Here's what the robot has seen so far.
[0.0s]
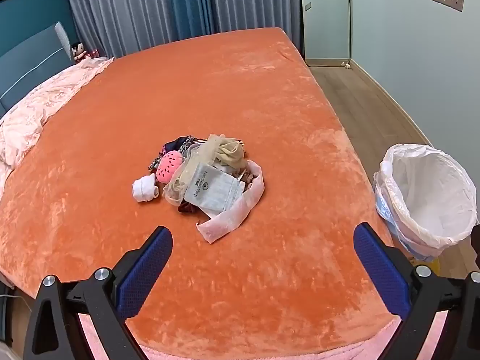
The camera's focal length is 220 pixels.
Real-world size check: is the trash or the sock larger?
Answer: The trash
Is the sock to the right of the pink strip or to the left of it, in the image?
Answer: Left
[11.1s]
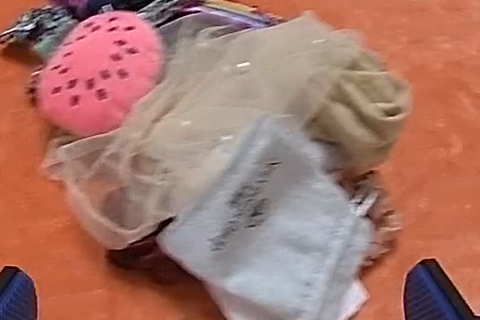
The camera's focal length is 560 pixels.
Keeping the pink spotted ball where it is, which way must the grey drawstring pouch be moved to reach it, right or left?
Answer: Left
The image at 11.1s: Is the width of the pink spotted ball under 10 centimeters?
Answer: Yep
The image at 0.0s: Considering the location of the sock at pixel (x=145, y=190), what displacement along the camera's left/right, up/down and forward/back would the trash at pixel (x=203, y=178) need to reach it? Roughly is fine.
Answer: Left: 13 centimeters, down: 3 centimeters and forward: 2 centimeters
